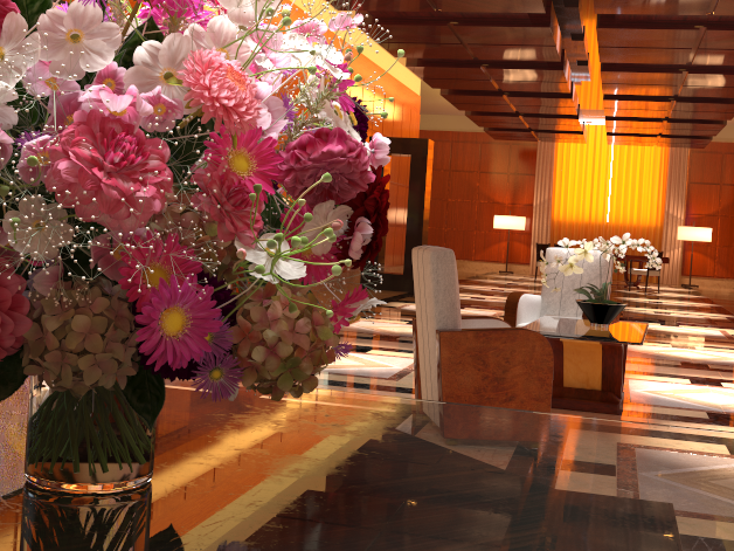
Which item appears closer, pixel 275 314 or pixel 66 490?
pixel 275 314

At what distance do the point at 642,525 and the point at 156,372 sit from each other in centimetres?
55

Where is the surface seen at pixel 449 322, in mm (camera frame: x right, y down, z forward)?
(397, 224, 5006)

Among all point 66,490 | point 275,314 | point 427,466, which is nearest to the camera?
point 275,314

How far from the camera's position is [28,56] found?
3.00 ft

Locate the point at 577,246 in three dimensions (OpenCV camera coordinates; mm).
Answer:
(5584, -779, 27443)

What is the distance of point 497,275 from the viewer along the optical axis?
25657 millimetres

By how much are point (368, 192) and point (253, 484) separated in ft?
1.23

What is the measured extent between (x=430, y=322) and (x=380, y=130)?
44.4 feet

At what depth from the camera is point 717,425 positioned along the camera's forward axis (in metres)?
6.18

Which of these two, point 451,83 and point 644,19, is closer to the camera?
point 644,19

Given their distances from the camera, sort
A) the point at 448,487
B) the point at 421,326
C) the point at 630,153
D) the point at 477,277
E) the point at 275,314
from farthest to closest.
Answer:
1. the point at 630,153
2. the point at 477,277
3. the point at 421,326
4. the point at 448,487
5. the point at 275,314

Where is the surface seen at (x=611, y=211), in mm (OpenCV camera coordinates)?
(6416, -1690, 27139)

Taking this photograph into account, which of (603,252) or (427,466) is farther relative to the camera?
(603,252)

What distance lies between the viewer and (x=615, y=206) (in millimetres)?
27201

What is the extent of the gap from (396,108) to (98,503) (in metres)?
18.8

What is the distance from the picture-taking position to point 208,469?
126 cm

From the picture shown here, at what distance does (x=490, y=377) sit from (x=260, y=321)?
402cm

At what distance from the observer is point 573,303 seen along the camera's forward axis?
8.20 meters

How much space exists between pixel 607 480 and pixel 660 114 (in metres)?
17.5

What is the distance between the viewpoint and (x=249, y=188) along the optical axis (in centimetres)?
100

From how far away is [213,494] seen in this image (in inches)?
45.3

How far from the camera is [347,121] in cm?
116
